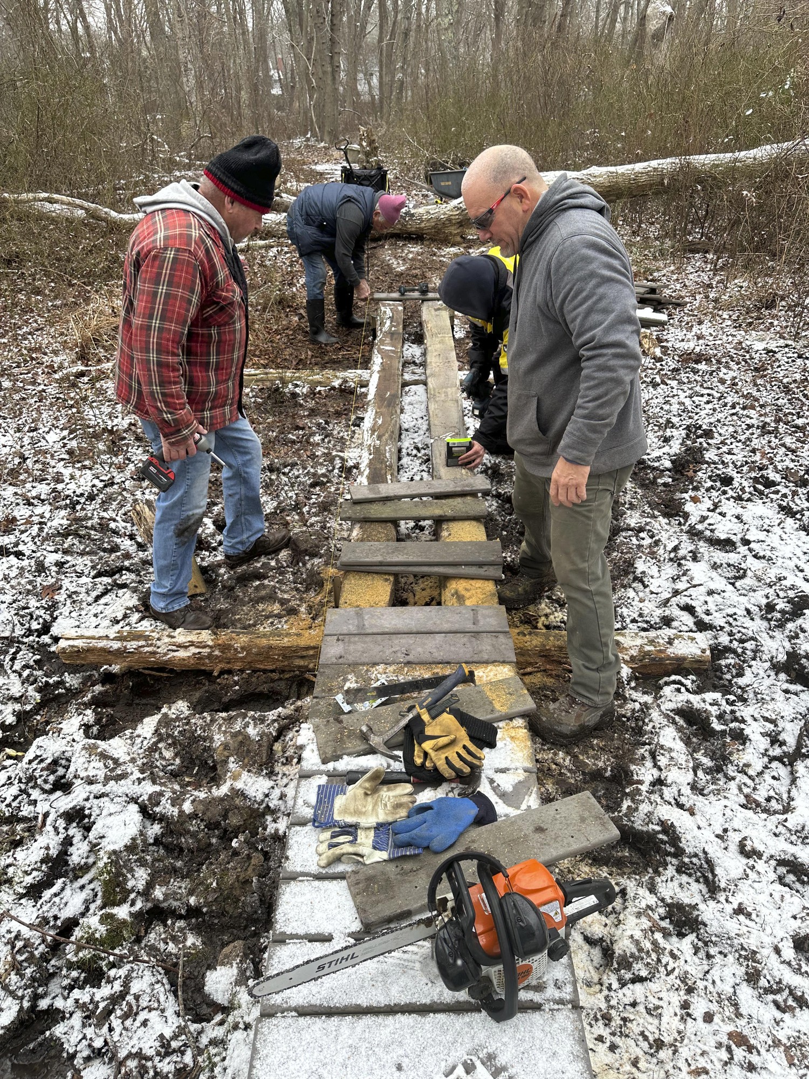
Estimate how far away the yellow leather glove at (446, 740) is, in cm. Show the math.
Edges: (413, 756), (484, 756)
True span ≈ 23.6 cm
Apparent span = 484 − 413 = 71 px
Focal length ≈ 640 px
Depth = focal length × true span ÷ apparent span = 640 × 23.6 ÷ 71 = 212.7 cm
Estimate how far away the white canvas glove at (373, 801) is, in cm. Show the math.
Edges: (333, 802), (415, 802)
True span ≈ 25.9 cm
Apparent span = 415 − 333 = 82 px
Depth = focal length × true span ÷ apparent span = 640 × 25.9 ÷ 82 = 202.1 cm
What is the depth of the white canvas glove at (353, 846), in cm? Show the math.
Edges: (315, 849), (389, 842)
True span ≈ 22.0 cm
Apparent span = √((389 − 315)² + (849 − 842)²) = 74 px
Depth = focal length × true span ÷ apparent span = 640 × 22.0 ÷ 74 = 190.3 cm
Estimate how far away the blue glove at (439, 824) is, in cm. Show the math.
Edges: (392, 824), (471, 823)
True span ≈ 24.1 cm
Apparent span = √((471 − 392)² + (824 − 823)²) = 79 px
Depth = focal length × true span ÷ apparent span = 640 × 24.1 ÷ 79 = 195.2 cm
